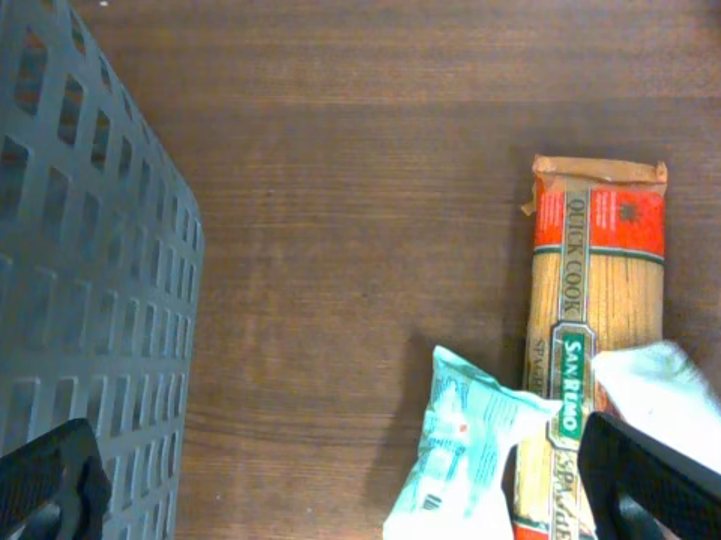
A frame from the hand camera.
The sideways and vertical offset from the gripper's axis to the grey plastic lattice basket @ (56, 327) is 10.1 cm to the left and 2.2 cm down.
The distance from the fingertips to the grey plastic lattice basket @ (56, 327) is 12.8 cm.
